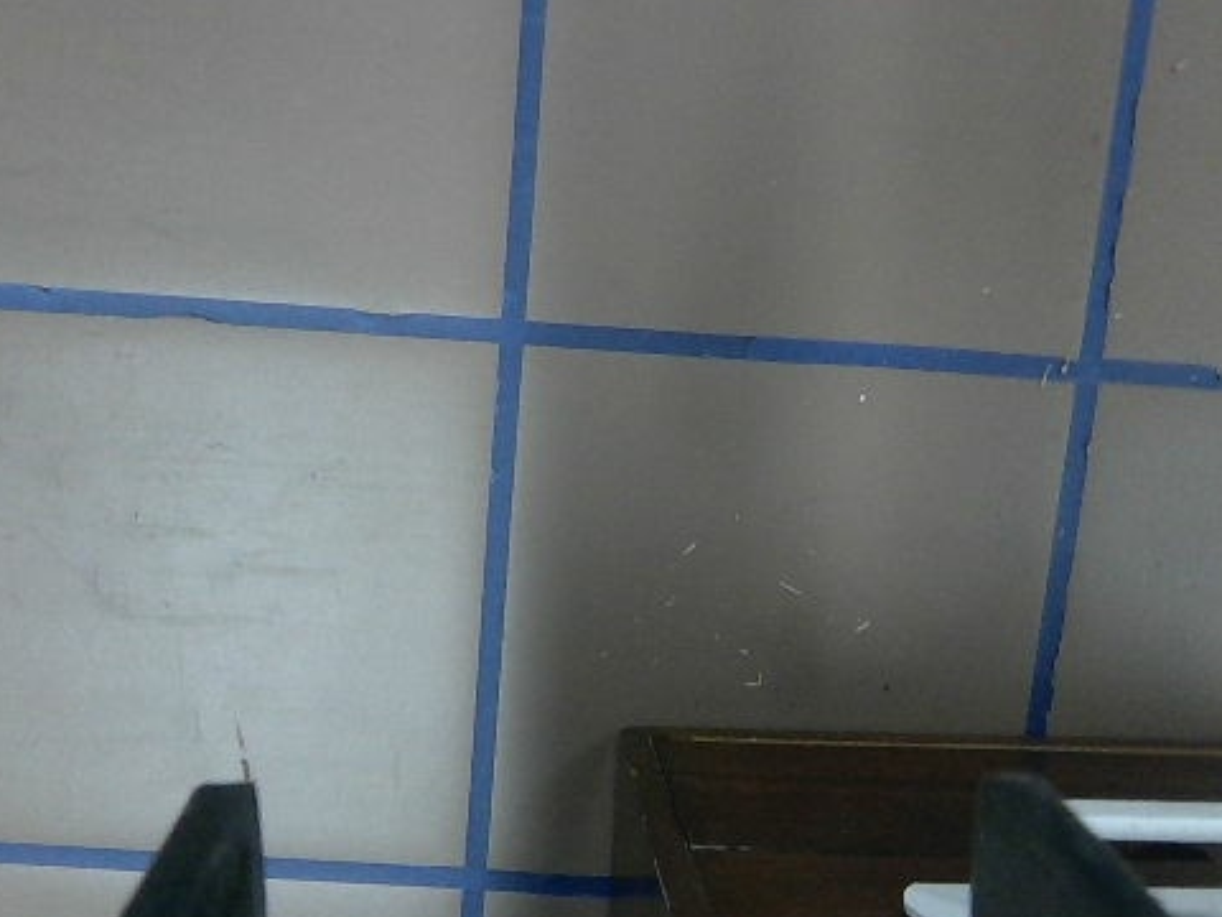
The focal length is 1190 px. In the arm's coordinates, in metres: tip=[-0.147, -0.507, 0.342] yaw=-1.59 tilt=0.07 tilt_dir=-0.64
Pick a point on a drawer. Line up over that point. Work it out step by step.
Drawer: at (841, 852)
Where the gripper would land: (546, 474)
Gap right in the image: about 0.097 m
Gap up in the image: about -0.119 m
Image right, in the arm's axes = (cos(yaw), sin(yaw)) = (cos(-1.59), sin(-1.59)) = (-0.019, -1.000)
Image up, in the arm's axes = (-sin(yaw), cos(yaw)) = (1.000, -0.019)
Move = gap right * image right + gap up * image up = 0.097 * (-0.019, -1.000) + (-0.119) * (1.000, -0.019) = (-0.121, -0.095) m
Goal = tip + move = (-0.147, -0.507) + (-0.121, -0.095) = (-0.268, -0.602) m
Distance to move = sqrt((-0.121)^2 + (-0.095)^2) = 0.154 m
Lined up before the move (within 0.02 m)? 0.154 >= 0.02, so no
